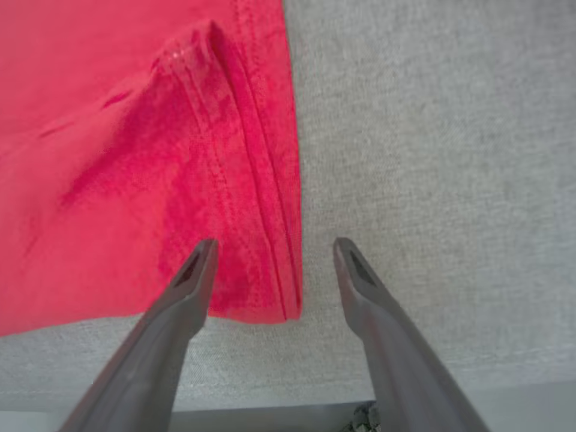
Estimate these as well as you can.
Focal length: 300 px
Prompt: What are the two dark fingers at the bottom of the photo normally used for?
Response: They are normally used for gripping and picking up objects.

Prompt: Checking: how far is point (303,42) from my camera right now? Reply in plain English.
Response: Estimated at 11.5 centimetres.

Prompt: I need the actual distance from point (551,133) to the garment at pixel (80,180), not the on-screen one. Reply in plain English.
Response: It's about 19.0 centimetres.

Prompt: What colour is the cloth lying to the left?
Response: Bright red

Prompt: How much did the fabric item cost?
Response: Can't tell from the photo

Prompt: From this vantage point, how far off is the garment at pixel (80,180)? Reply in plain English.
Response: It's 13.4 centimetres away.

